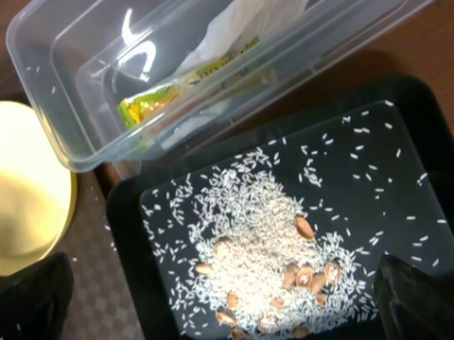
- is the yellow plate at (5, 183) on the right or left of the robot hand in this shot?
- Left
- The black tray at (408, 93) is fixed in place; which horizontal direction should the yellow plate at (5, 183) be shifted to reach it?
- Right
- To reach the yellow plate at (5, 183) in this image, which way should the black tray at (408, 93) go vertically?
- Down
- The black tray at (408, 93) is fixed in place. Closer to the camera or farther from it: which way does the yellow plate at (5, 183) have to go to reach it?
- Closer
